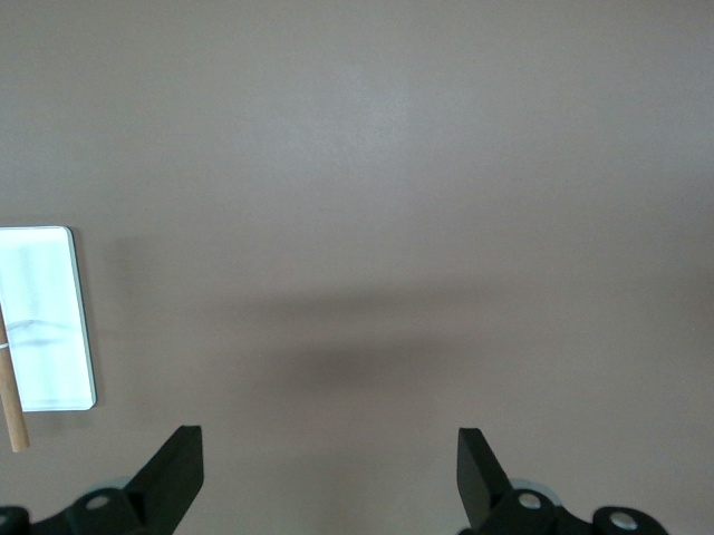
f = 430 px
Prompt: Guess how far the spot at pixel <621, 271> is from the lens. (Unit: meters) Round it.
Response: 0.53

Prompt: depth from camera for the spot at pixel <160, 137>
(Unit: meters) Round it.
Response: 0.51

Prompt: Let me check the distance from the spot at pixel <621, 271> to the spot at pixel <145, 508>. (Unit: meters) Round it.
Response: 0.56

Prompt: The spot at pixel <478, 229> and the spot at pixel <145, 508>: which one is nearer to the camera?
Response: spot at pixel <145, 508>

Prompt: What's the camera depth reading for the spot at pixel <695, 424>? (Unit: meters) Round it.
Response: 0.56

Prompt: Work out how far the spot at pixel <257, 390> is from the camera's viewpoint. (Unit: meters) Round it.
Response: 0.56

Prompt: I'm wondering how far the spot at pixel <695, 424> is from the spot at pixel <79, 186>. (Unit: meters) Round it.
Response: 0.84

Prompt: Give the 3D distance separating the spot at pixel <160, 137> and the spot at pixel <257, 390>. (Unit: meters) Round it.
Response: 0.33

